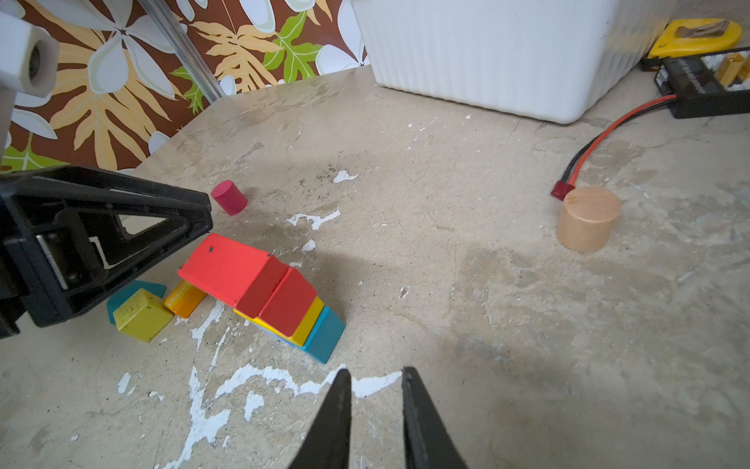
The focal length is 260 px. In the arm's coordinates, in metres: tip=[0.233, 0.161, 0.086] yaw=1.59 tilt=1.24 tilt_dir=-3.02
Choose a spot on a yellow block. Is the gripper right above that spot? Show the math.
Yellow block: pixel (141, 316)
Spot straight below the gripper: (414, 424)
Offset right in the image: about -0.235 m
Offset up in the image: about 0.088 m
Image right, in the arm's axes = (cos(yaw), sin(yaw)) = (cos(1.59), sin(1.59)) = (-0.019, 1.000)
Image up, in the arm's axes = (-sin(yaw), cos(yaw)) = (-1.000, -0.019)
Move = offset right * image right + offset up * image up = -0.235 * (-0.019, 1.000) + 0.088 * (-1.000, -0.019) = (-0.084, -0.237) m
Target = tip + move = (0.233, 0.161) + (-0.084, -0.237) = (0.149, -0.076) m
Length of the move = sqrt((-0.084)^2 + (-0.237)^2) = 0.251 m
Lined up (within 0.02 m)? 0.251 >= 0.02, so no
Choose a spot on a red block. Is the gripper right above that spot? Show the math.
Red block: pixel (230, 269)
Spot straight below the gripper: (414, 424)
Offset right in the image: about -0.073 m
Offset up in the image: about 0.054 m
Image right, in the arm's axes = (cos(yaw), sin(yaw)) = (cos(1.59), sin(1.59)) = (-0.019, 1.000)
Image up, in the arm's axes = (-sin(yaw), cos(yaw)) = (-1.000, -0.019)
Move = offset right * image right + offset up * image up = -0.073 * (-0.019, 1.000) + 0.054 * (-1.000, -0.019) = (-0.053, -0.074) m
Target = tip + move = (0.233, 0.161) + (-0.053, -0.074) = (0.180, 0.087) m
Length of the move = sqrt((-0.053)^2 + (-0.074)^2) = 0.091 m
Lined up (within 0.02 m)? 0.091 >= 0.02, so no
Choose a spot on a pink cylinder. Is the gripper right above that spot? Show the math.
Pink cylinder: pixel (227, 196)
Spot straight below the gripper: (414, 424)
Offset right in the image: about -0.200 m
Offset up in the image: about 0.228 m
Image right, in the arm's axes = (cos(yaw), sin(yaw)) = (cos(1.59), sin(1.59)) = (-0.019, 1.000)
Image up, in the arm's axes = (-sin(yaw), cos(yaw)) = (-1.000, -0.019)
Move = offset right * image right + offset up * image up = -0.200 * (-0.019, 1.000) + 0.228 * (-1.000, -0.019) = (-0.224, -0.204) m
Target = tip + move = (0.233, 0.161) + (-0.224, -0.204) = (0.009, -0.043) m
Length of the move = sqrt((-0.224)^2 + (-0.204)^2) = 0.303 m
Lined up (within 0.02 m)? 0.303 >= 0.02, so no
